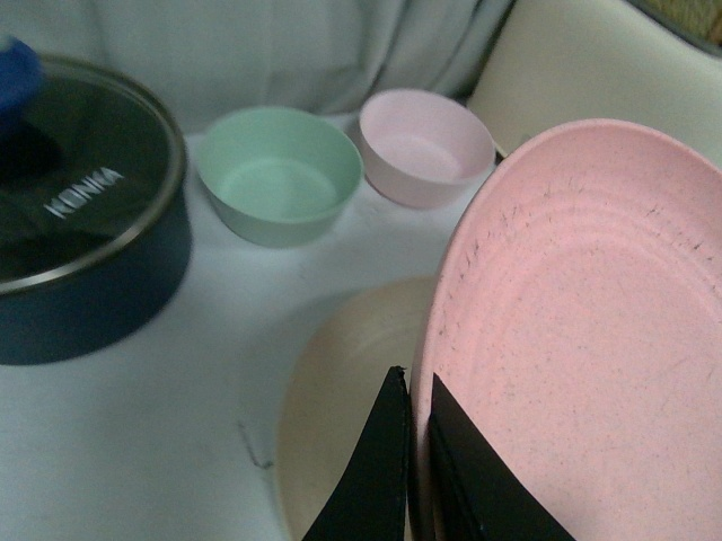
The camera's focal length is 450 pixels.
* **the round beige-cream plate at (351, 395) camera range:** 11 inches.
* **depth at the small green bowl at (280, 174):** 15 inches.
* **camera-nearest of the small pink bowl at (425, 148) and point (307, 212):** Point (307, 212).
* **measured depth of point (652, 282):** 7 inches.
